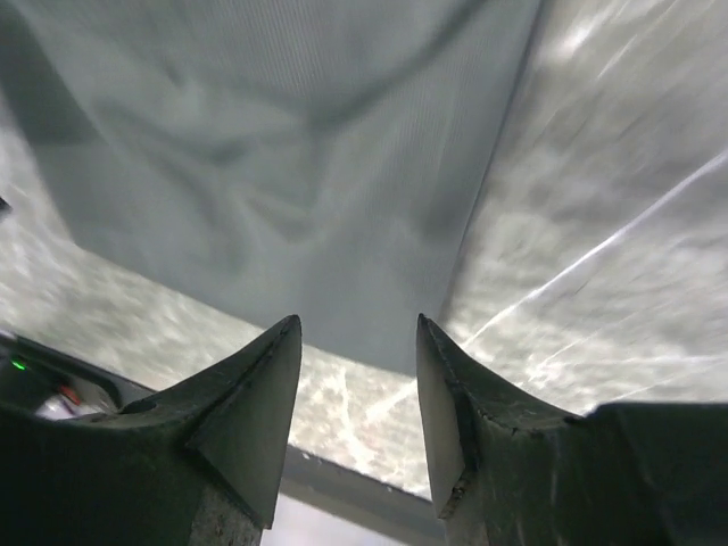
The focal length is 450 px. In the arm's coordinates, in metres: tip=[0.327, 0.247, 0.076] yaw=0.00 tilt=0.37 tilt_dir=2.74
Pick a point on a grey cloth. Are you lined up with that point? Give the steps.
Grey cloth: at (279, 158)
Going straight down, the gripper lands at: (411, 221)
Gap right in the image ≈ -0.060 m
Gap up in the image ≈ 0.021 m
Image right, in the arm's axes = (cos(yaw), sin(yaw)) = (cos(0.00), sin(0.00)) = (1.000, 0.000)
Image up, in the arm's axes = (-sin(yaw), cos(yaw)) = (0.000, 1.000)
Move = gap right × image right + gap up × image up = -0.060 × (1.000, 0.000) + 0.021 × (0.000, 1.000) = (-0.060, 0.021) m
Goal = tip + move = (0.327, 0.247) + (-0.060, 0.021) = (0.267, 0.268) m
Distance to move = √((-0.060)² + 0.021²) = 0.064 m
Lined up (within 0.02 m)? 0.064 ≥ 0.02, so no
